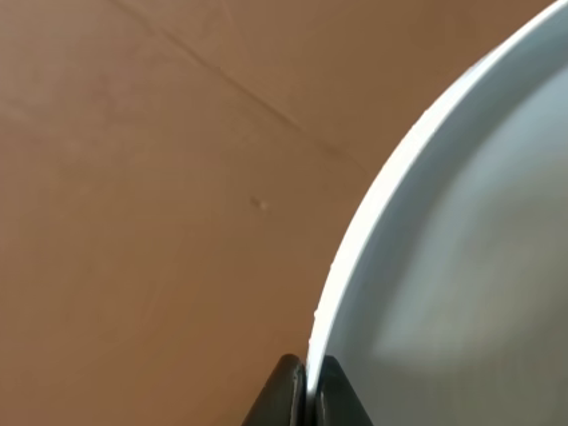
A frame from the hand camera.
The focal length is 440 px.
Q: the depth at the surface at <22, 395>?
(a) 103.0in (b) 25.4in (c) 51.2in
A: (b) 25.4in
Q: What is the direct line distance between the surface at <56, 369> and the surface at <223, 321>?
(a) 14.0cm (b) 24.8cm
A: (b) 24.8cm
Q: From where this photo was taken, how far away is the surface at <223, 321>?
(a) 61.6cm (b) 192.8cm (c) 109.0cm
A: (a) 61.6cm
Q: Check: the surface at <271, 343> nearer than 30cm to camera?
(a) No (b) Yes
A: (a) No
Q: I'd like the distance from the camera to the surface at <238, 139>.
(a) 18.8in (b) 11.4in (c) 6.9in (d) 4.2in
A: (a) 18.8in
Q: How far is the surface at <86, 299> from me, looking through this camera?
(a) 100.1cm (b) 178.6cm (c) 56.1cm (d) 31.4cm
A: (c) 56.1cm
